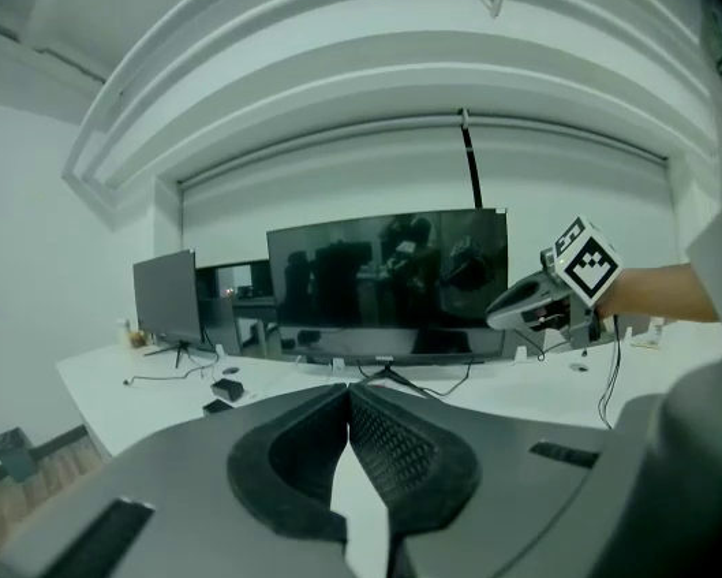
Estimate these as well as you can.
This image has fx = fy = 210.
[request] Estimate the camera's range to the point at column 395, row 204. I need it in cm.
[reply] 87.1 cm or so.
[request] the point at column 358, row 310 further from lens than the point at column 223, row 264
Answer yes or no.
[reply] No
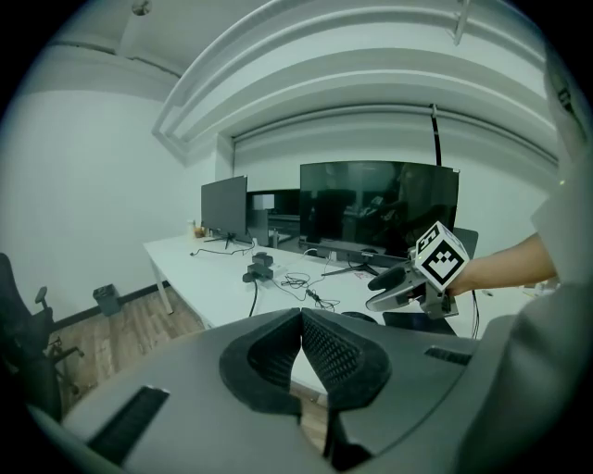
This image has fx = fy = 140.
[request] Estimate the camera's range to the point at column 362, row 192. I need it in cm.
[reply] 48.4 cm or so.
[request] the point at column 383, row 188 further from lens than the point at column 375, row 255
Answer yes or no.
[reply] No
